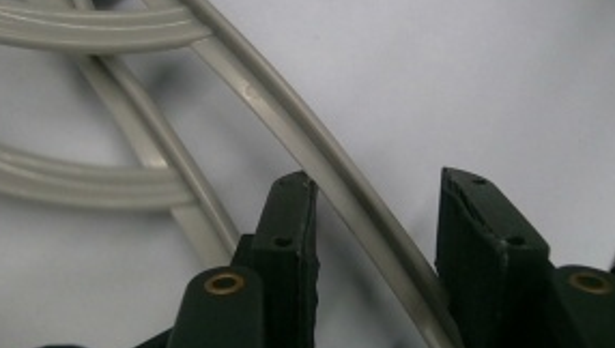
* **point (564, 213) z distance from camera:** 129 millimetres.
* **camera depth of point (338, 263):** 111 millimetres.
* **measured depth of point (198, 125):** 114 millimetres.
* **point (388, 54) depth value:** 132 millimetres.
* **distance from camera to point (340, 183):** 93 millimetres.
